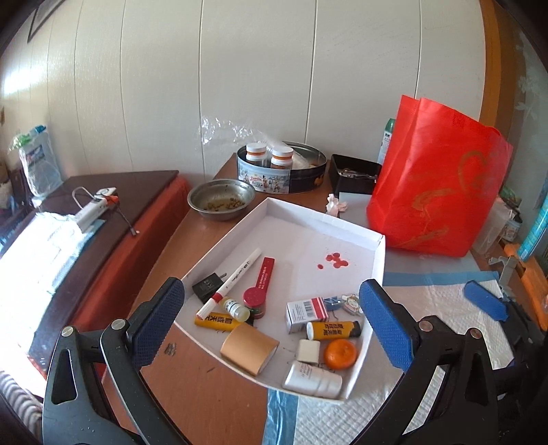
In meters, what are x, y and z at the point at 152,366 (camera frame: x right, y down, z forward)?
(-0.150, 0.179, 0.191)

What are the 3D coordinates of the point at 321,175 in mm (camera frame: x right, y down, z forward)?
(136, -133, 550)

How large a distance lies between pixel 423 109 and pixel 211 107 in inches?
26.13

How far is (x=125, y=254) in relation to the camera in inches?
17.75

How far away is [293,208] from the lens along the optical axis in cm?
41.8

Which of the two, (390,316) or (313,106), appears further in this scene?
(313,106)

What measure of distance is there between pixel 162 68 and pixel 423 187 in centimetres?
87.9

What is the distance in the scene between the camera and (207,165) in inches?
31.19

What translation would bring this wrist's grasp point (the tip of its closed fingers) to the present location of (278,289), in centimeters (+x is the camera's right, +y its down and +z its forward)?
(1.1, 6.1, 17.4)

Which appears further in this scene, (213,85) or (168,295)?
(213,85)

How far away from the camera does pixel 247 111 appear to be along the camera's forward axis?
25.74 inches

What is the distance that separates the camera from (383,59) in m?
0.47

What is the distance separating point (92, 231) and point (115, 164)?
0.53 m

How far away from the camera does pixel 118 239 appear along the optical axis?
46.0 cm

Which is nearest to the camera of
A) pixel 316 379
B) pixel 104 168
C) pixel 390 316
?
pixel 390 316

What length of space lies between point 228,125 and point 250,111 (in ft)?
0.37

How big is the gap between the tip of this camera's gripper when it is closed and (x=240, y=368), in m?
0.13

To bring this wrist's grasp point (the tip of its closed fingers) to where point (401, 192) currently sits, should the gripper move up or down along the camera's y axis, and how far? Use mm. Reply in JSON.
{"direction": "up", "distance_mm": 88}

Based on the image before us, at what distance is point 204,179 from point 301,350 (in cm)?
77.5

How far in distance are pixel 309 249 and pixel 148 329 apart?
1.075 ft

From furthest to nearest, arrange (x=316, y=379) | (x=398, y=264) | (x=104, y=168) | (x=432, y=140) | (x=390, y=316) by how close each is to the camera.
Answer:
(x=104, y=168), (x=398, y=264), (x=432, y=140), (x=316, y=379), (x=390, y=316)

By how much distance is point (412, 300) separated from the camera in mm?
283

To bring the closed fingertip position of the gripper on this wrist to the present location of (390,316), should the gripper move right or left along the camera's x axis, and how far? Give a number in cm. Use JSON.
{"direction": "right", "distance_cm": 5.2}

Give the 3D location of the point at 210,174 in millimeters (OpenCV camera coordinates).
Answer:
(-248, -205, 818)

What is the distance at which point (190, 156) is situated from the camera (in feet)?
2.53

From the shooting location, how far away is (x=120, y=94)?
0.60m

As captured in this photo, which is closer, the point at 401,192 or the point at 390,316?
the point at 390,316
